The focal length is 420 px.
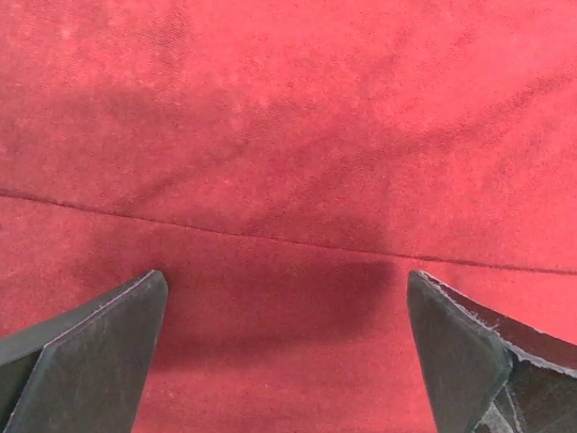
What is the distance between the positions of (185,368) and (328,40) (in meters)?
0.133

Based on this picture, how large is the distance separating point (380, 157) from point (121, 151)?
0.092 meters

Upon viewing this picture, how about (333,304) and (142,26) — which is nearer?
(142,26)

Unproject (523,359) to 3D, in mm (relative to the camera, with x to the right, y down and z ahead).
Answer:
(41, 25, 71)

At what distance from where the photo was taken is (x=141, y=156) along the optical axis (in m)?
0.144

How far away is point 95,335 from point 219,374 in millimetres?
77

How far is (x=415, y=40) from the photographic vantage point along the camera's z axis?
0.484ft

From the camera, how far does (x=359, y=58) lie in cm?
14.6

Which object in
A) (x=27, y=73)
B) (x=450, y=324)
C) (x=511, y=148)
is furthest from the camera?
(x=511, y=148)

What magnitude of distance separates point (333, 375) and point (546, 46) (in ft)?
0.513

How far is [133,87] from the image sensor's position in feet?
0.455

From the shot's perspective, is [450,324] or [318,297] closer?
[450,324]

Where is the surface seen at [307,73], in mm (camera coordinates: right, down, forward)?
(7, -50, 145)

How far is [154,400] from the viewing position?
164 mm

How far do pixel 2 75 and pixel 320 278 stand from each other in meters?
0.126

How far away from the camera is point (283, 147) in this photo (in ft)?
0.491

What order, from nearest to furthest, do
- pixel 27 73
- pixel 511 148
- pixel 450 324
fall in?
pixel 450 324
pixel 27 73
pixel 511 148

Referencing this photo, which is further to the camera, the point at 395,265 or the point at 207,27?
the point at 395,265

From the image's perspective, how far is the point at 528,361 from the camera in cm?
7.0

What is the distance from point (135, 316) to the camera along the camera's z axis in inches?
4.86

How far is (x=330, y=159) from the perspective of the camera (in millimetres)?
153

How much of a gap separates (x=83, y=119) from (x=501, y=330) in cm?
13.7

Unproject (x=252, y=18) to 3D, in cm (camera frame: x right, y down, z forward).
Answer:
(-1.2, -6.6, 13.9)
